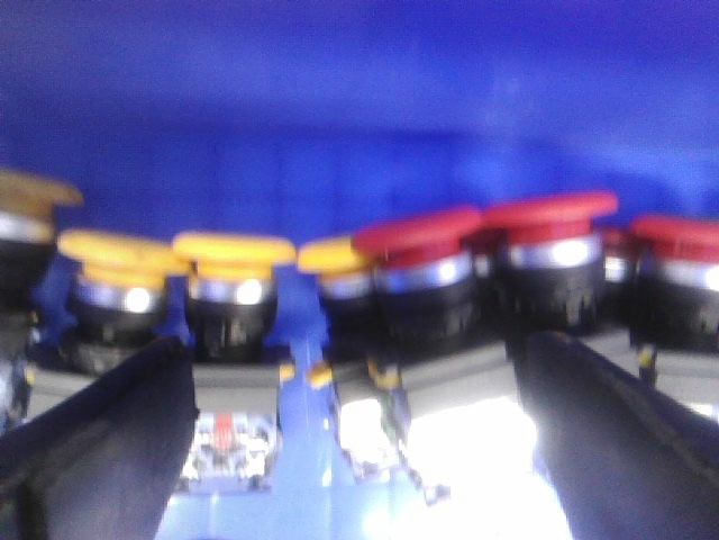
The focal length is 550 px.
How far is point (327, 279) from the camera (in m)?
0.175
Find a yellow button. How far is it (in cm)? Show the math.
Location: (328, 255)
Edge pixels: (335, 237), (335, 273)
Span in the image = 273 - 237 = 36 px
True span ≈ 1.1 cm
Distance from the camera = focal length · true span / span in the image = 550 · 1.1 / 36 = 16.8 cm
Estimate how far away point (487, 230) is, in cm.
16.8
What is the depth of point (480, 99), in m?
0.146
